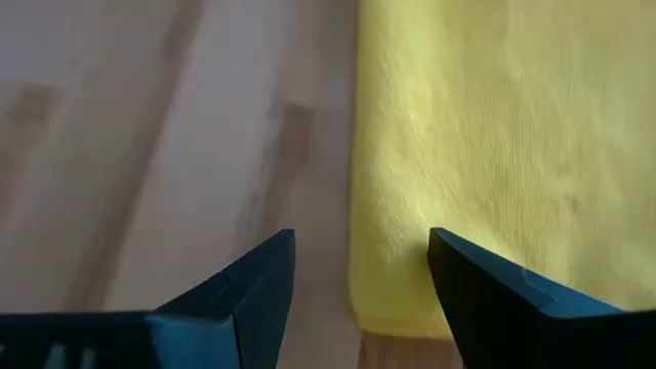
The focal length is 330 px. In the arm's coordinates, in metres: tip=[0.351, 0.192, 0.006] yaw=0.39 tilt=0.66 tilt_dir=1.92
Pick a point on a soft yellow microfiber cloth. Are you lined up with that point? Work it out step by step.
Soft yellow microfiber cloth: pixel (504, 153)
Spot straight below the gripper: (359, 245)
Gap right in the picture ~ 0.060 m
Gap up in the picture ~ 0.037 m
Picture right, in the arm's axes = (cos(yaw), sin(yaw)) = (cos(0.39), sin(0.39)) = (0.925, 0.380)
Picture up, in the arm's axes = (-sin(yaw), cos(yaw)) = (-0.380, 0.925)
Move = gap right * picture right + gap up * picture up = 0.060 * (0.925, 0.380) + 0.037 * (-0.380, 0.925) = (0.041, 0.057) m
New position = tip + move = (0.351, 0.192) + (0.041, 0.057) = (0.392, 0.249) m
Length of the move = sqrt(0.041**2 + 0.057**2) = 0.070 m
Lined up (within 0.02 m)? 0.070 >= 0.02, so no
